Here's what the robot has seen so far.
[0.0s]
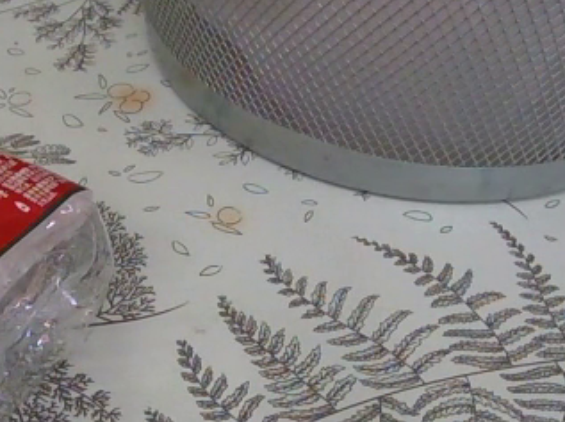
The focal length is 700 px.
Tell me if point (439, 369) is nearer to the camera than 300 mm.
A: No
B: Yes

B

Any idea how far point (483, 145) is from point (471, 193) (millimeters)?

18 mm

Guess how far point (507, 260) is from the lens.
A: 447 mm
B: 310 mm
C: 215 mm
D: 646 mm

C

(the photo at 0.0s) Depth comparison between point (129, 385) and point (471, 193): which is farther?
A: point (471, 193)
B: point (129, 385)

A

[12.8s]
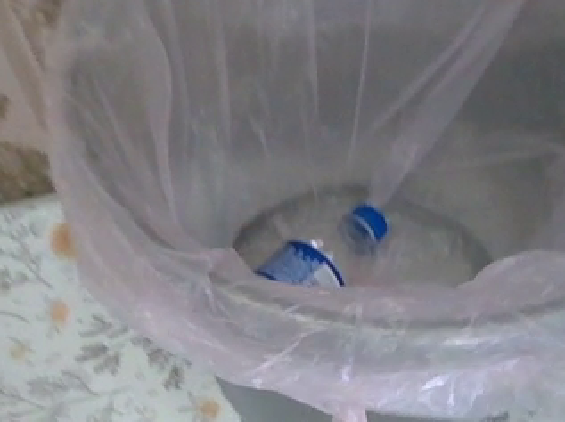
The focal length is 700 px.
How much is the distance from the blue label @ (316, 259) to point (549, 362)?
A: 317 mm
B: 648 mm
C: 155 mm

A

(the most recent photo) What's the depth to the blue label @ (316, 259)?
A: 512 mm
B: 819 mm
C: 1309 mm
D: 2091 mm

A

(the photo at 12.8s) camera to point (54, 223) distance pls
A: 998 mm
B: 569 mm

B

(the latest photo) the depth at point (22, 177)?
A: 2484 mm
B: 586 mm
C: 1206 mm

B

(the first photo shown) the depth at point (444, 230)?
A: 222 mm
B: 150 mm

A

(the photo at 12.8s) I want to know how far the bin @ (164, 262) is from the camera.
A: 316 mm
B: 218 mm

B

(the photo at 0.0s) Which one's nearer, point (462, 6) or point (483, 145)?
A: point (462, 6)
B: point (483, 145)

A

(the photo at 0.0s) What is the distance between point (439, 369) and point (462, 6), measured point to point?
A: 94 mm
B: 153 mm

A

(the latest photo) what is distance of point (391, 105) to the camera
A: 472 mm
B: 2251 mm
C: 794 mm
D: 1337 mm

A

